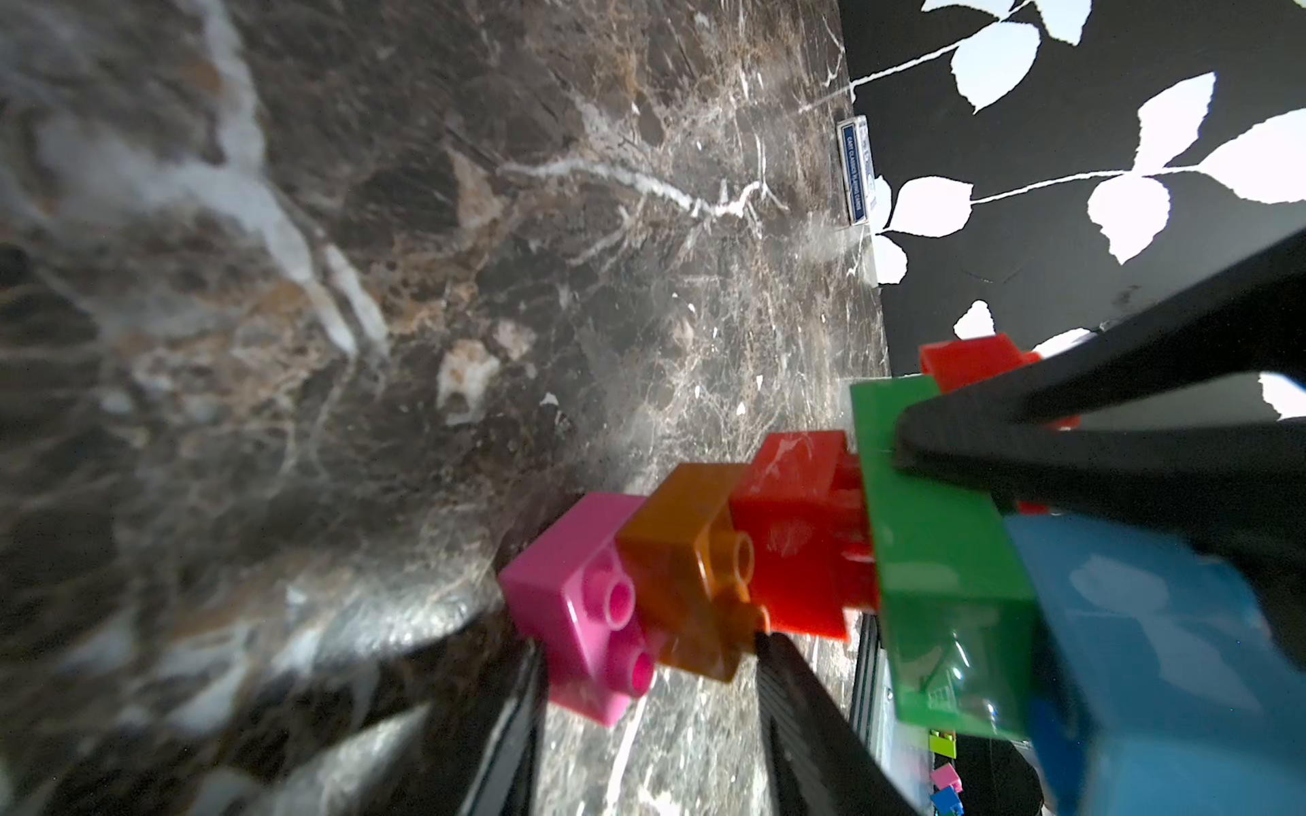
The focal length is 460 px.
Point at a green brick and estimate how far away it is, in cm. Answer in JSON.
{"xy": [959, 604], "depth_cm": 6.5}
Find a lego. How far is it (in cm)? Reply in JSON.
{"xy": [568, 587], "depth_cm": 8.5}
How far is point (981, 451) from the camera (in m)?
0.079
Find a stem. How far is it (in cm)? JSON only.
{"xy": [1099, 174], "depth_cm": 52.9}
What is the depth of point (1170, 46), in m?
0.471
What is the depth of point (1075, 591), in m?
0.061
